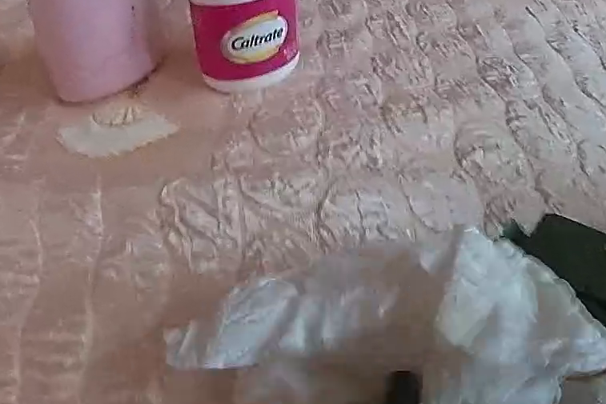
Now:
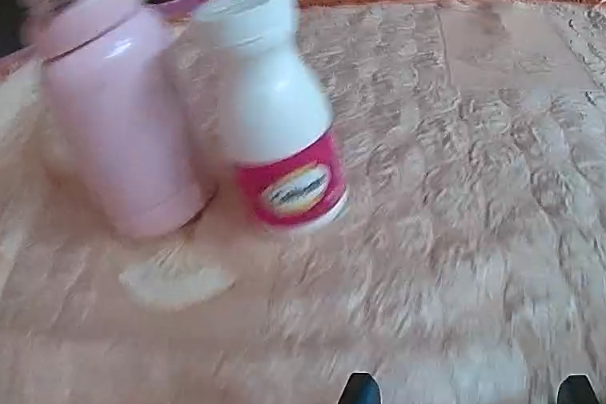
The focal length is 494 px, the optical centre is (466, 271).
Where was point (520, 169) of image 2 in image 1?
[466, 53]
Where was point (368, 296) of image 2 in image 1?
[319, 135]
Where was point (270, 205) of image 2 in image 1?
[229, 50]
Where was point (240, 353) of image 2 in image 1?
[183, 186]
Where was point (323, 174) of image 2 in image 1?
[282, 27]
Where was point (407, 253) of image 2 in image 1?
[358, 105]
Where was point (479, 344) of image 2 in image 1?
[433, 176]
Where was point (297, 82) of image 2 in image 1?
out of view
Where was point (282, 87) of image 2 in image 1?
out of view
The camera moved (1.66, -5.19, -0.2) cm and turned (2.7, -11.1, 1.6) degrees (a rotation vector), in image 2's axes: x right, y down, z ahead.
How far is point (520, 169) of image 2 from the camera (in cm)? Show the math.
In image 1: (466, 53)
Lens distortion: too large to triangulate
Depth ~ 24.3 cm
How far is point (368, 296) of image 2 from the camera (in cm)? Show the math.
In image 1: (319, 135)
Lens distortion: too large to triangulate
Depth ~ 19.3 cm
